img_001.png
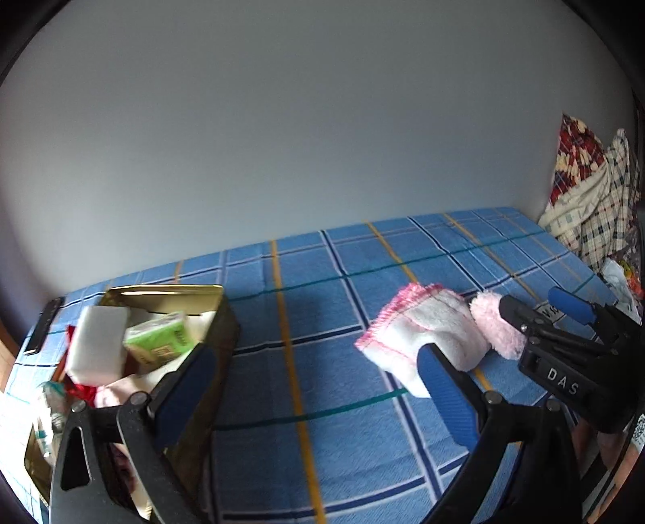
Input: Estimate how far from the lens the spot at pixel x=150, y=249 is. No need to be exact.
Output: I'd estimate 14 in.
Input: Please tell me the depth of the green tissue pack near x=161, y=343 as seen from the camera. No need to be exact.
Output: Approximately 7 in.
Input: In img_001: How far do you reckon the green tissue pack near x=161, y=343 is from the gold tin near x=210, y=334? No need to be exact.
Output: Close to 2 in.
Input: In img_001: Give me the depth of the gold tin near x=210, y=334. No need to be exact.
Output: Close to 7 in.
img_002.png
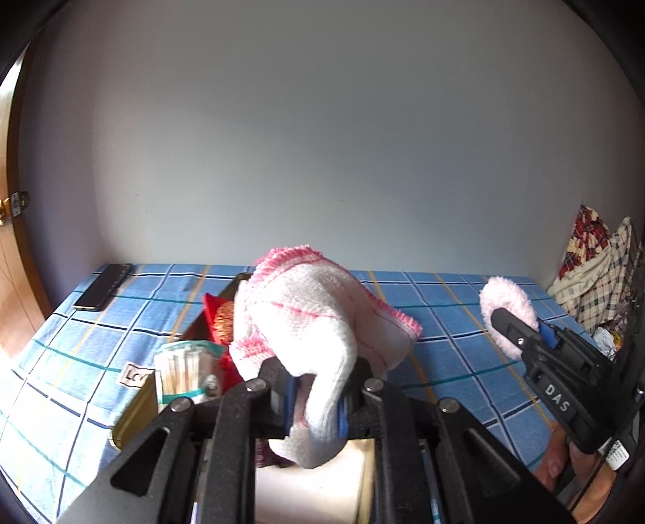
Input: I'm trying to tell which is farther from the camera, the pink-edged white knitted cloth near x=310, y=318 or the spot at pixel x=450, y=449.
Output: It would be the pink-edged white knitted cloth near x=310, y=318.
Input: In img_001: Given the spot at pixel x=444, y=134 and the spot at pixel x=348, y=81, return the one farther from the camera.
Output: The spot at pixel x=444, y=134, it's more distant.
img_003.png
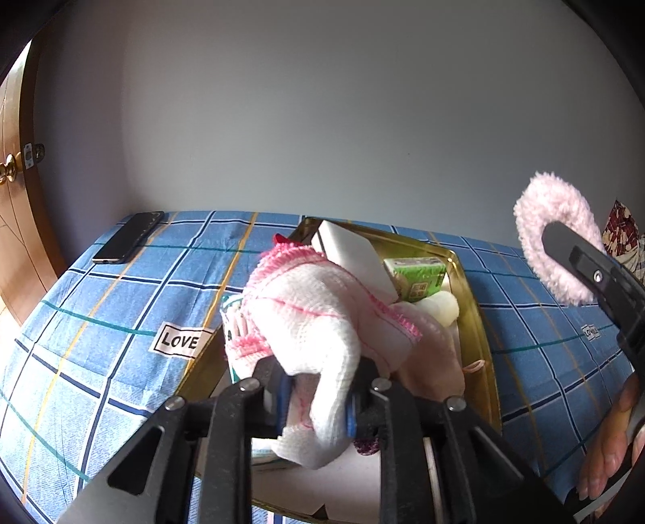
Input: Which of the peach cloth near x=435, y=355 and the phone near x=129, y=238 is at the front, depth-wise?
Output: I'd say the peach cloth.
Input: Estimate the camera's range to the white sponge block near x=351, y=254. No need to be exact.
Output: 8 in.
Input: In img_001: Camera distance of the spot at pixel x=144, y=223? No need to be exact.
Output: Maybe 12 in.
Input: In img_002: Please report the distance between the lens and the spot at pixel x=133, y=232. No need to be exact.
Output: 16 in, roughly.
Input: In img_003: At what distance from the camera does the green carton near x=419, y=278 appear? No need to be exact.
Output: I'd estimate 9 in.
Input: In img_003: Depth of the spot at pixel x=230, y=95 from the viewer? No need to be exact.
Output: It's 11 in away.
